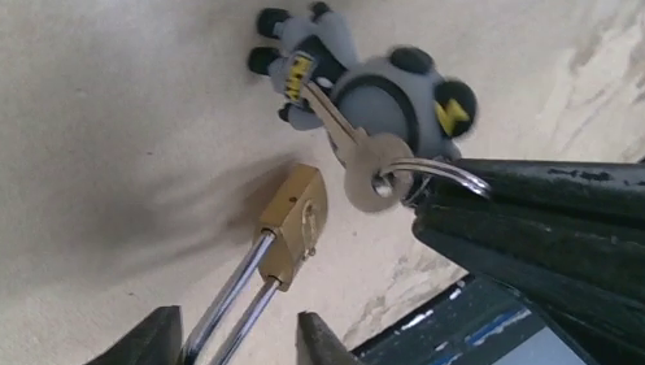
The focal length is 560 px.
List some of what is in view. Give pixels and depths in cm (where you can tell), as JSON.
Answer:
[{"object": "silver key", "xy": [361, 161], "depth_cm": 10.8}, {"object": "brass padlock", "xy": [295, 214], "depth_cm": 15.4}, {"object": "key ring", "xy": [438, 172]}]

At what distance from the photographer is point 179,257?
0.544ft

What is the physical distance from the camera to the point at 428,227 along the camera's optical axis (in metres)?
0.10

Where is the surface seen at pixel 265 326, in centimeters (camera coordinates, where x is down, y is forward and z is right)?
(5.6, 21.4, -2.3)

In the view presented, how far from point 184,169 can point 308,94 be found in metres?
0.05

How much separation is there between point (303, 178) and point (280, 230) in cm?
2.2

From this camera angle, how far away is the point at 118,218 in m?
0.14

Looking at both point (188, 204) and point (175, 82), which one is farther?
point (188, 204)

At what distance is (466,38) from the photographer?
18.3cm

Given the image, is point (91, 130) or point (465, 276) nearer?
point (91, 130)

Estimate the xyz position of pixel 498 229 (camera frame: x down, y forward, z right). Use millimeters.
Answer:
(8, 92, 28)

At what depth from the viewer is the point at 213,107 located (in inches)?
5.61

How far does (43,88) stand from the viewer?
115mm

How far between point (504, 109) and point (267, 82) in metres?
0.11

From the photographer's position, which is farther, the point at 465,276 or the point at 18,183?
the point at 465,276

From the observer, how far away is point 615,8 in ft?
0.72

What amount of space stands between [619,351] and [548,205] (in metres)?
0.04

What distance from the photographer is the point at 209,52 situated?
13.3 centimetres
